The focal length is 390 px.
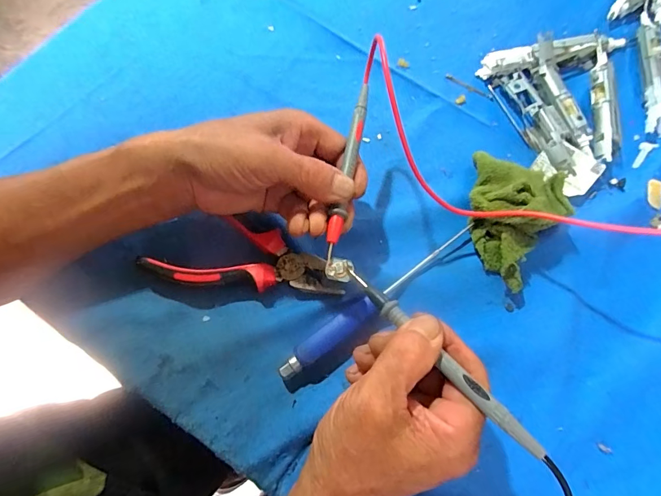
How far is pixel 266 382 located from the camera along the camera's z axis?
0.291 metres

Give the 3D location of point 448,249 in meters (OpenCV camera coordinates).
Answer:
(0.097, 0.002, 0.321)

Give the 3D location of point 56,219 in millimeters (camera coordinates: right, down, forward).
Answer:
(-187, -19, 274)

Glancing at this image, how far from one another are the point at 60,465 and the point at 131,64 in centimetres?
39.4

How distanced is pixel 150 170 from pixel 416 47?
0.291 metres

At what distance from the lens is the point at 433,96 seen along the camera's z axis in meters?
0.377

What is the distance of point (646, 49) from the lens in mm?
375

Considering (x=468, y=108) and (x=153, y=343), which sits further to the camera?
(x=468, y=108)

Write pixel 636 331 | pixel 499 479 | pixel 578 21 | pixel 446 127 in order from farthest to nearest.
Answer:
pixel 578 21 → pixel 446 127 → pixel 636 331 → pixel 499 479

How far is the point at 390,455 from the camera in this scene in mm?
199

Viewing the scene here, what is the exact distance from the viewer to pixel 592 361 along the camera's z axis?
0.944 feet

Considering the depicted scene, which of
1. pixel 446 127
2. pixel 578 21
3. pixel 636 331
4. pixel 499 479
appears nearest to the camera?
pixel 499 479

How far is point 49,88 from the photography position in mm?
386

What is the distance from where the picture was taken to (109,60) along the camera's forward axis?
401mm

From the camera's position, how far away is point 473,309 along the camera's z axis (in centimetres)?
30.5

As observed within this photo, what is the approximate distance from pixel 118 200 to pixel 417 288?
0.226 m

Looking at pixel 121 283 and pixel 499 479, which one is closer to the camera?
pixel 499 479

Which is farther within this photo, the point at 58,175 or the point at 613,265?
the point at 613,265

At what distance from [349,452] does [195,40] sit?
40.8 cm

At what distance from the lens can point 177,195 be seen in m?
0.281

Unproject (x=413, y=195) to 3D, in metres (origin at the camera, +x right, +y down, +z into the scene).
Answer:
(0.073, -0.046, 0.342)

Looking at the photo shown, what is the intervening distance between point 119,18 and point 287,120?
283 mm

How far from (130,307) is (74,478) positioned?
20.3 cm
